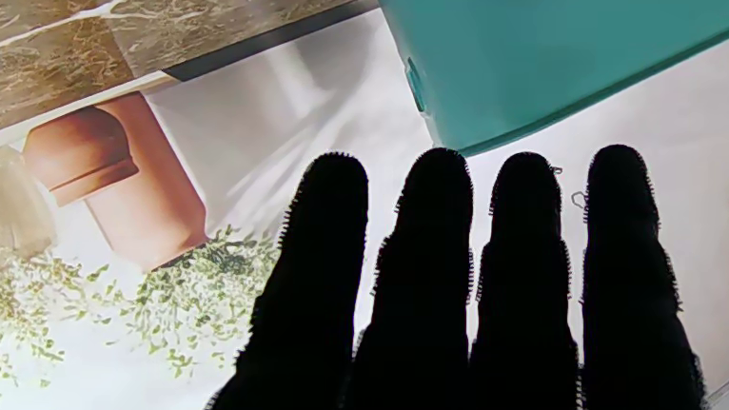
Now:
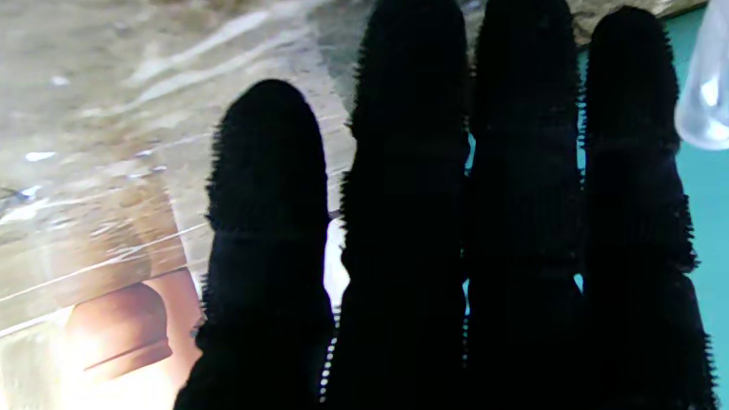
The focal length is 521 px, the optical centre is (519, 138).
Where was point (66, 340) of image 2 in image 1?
[26, 163]
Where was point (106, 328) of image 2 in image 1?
[65, 151]
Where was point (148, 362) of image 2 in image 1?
[116, 180]
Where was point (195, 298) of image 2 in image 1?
[154, 122]
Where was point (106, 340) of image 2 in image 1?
[67, 161]
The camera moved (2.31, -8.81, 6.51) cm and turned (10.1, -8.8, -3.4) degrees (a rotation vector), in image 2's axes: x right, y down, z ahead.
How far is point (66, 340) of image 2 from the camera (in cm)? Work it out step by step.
Same point in image 1: (26, 163)
Lens distortion: too large to triangulate
Depth by eye ≈ 42.9 cm
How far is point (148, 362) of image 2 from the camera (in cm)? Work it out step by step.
Same point in image 1: (116, 180)
Lens distortion: small
With the camera's turn undone = (116, 180) rotated by (-10.1, 8.8, 3.4) degrees = (219, 246)
Shift in y = 246 - 362 = -116 px
Pixels from centre = 246 - 138 = 108 px
Depth = (focal length · move down - pixels from centre · move ahead) / shift = (521 · (-8.81) - 108 · 6.51) / (-116) = (-4590.01 - 703.08) / (-116) = -5293.09 / (-116) = 45.6 cm
